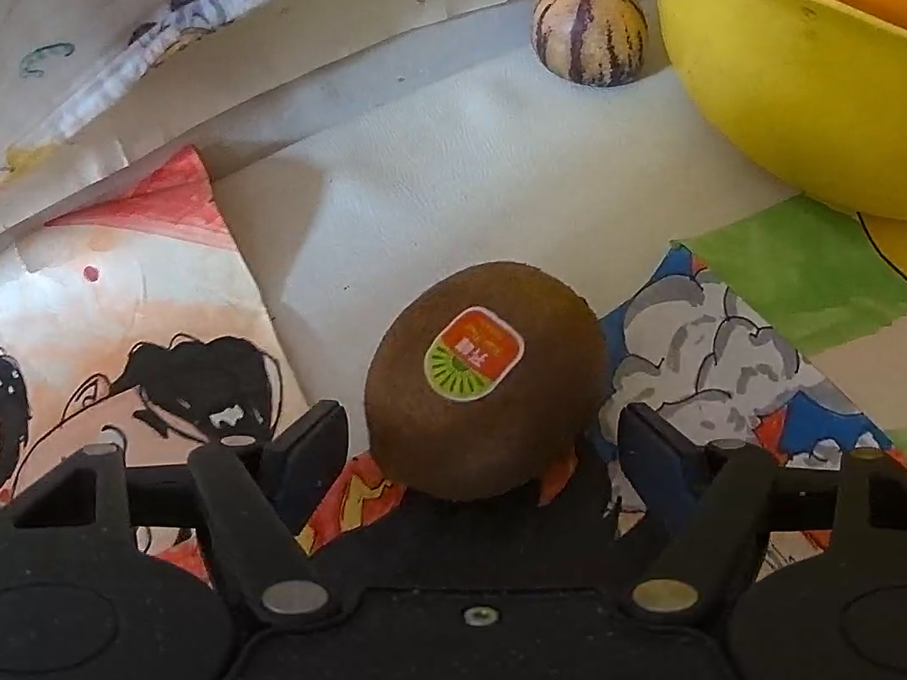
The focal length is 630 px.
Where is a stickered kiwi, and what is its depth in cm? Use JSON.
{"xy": [481, 379], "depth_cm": 13.3}
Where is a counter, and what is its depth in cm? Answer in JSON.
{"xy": [475, 197], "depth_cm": 23.1}
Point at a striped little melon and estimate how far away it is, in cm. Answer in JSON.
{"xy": [591, 30], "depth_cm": 23.7}
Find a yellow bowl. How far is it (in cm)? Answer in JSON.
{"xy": [863, 113], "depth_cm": 14.6}
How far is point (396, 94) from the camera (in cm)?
26.8
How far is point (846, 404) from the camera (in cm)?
14.1
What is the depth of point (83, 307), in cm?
21.1
